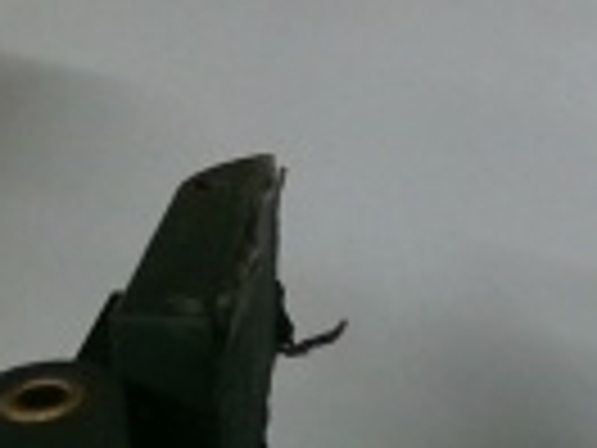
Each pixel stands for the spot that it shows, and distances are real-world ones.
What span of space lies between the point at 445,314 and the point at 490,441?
21mm

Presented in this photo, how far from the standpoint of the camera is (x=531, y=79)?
17.0 centimetres

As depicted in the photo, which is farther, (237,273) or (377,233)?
(377,233)

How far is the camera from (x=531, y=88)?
0.169 m

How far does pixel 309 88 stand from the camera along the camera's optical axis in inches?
7.00

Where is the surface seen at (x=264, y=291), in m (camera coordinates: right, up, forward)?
(-0.003, -0.006, 0.088)

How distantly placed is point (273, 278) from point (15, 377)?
29 millimetres

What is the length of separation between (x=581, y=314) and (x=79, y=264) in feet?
0.266

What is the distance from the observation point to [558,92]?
16.7cm

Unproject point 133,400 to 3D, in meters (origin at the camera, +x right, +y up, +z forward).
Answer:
(-0.012, -0.013, 0.074)

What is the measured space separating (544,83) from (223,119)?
5.7cm

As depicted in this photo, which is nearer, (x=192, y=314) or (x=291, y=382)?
(x=192, y=314)

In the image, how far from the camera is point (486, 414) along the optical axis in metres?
0.139

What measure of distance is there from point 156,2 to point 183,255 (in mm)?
126

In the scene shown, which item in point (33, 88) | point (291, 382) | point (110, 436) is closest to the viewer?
point (110, 436)

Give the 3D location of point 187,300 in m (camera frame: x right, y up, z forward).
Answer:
(-0.008, -0.006, 0.075)

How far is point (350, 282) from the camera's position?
155 mm

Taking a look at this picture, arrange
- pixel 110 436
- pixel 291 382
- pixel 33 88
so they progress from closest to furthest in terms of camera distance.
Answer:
1. pixel 110 436
2. pixel 291 382
3. pixel 33 88

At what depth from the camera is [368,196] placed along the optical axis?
163 millimetres

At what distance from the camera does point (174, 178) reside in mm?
172

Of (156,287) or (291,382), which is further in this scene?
(291,382)

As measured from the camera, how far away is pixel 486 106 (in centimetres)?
16.9
